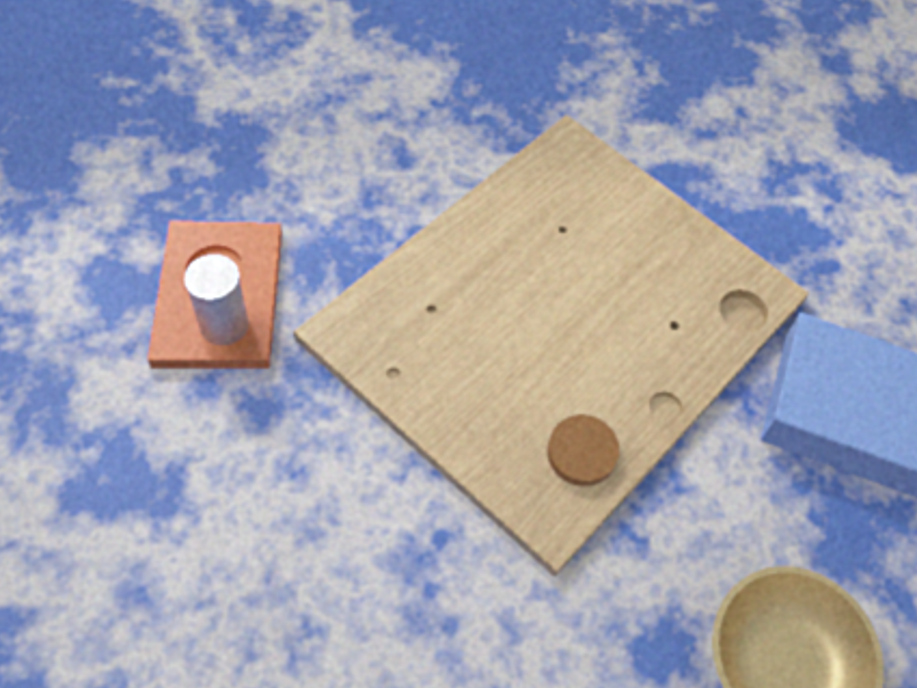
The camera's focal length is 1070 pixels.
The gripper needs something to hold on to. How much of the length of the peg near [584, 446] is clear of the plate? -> 0.007 metres
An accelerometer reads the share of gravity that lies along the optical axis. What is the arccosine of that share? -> 30°
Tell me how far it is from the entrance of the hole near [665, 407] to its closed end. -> 0.004 metres
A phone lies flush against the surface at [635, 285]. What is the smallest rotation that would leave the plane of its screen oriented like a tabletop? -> 0°
